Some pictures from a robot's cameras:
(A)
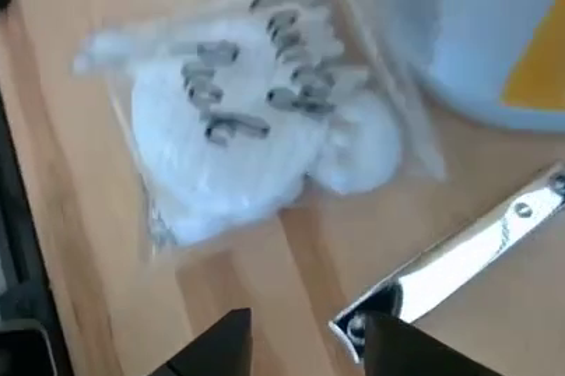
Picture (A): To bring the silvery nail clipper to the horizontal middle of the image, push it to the left.
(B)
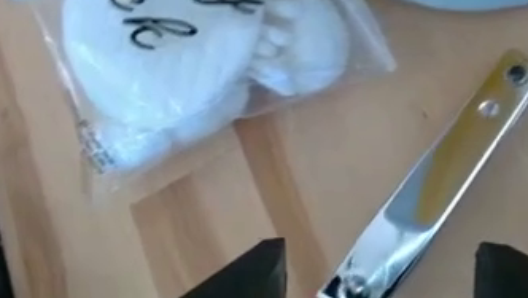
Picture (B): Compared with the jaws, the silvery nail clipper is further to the right in the image.
